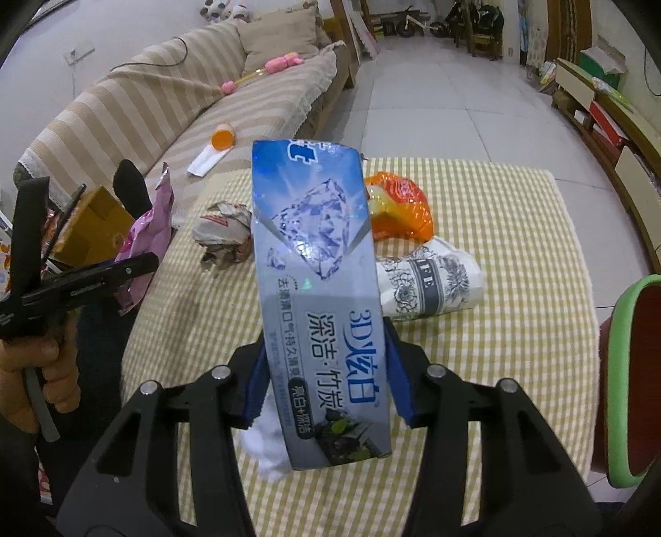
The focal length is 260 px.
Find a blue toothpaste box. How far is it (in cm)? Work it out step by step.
Location: (318, 281)
Opposite edges: (260, 308), (378, 292)
Span in pixels = √((378 - 260)² + (308 - 292)²) = 119 px
Actual span ≈ 4.7 cm
Distance = focal length × actual span / span in pixels = 260 × 4.7 / 119 = 10.3 cm
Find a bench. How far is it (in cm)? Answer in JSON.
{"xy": [516, 231], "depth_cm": 21.2}
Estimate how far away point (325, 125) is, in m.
1.30
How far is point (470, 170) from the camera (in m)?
0.27
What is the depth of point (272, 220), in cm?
9.7
